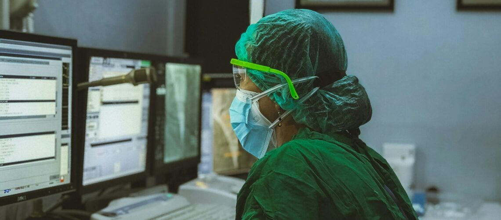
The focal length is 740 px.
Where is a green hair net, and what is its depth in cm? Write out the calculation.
Location: (304, 60)
Edges: (259, 20), (360, 125)
Apparent size = sqrt((360 - 259)^2 + (125 - 20)^2) = 146 px
Real size ≈ 24.6 cm
Depth = focal length * real size / apparent size = 740 * 24.6 / 146 = 124.7 cm
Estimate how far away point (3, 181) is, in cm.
131.6
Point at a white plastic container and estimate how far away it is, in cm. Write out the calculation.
Location: (401, 162)
Edges: (394, 143), (412, 195)
Apparent size = sqrt((412 - 394)^2 + (195 - 143)^2) = 55 px
Real size ≈ 15.8 cm
Depth = focal length * real size / apparent size = 740 * 15.8 / 55 = 212.6 cm
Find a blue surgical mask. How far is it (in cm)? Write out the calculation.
Location: (255, 121)
Edges: (242, 146), (299, 78)
Apparent size = sqrt((299 - 242)^2 + (146 - 78)^2) = 89 px
Real size ≈ 15.9 cm
Depth = focal length * real size / apparent size = 740 * 15.9 / 89 = 132.2 cm
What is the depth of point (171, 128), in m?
1.813
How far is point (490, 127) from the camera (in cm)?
213.6
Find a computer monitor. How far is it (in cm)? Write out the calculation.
Location: (114, 121)
Edges: (112, 184), (116, 51)
Apparent size = sqrt((116 - 112)^2 + (184 - 51)^2) = 133 px
Real size ≈ 28.5 cm
Depth = focal length * real size / apparent size = 740 * 28.5 / 133 = 158.6 cm
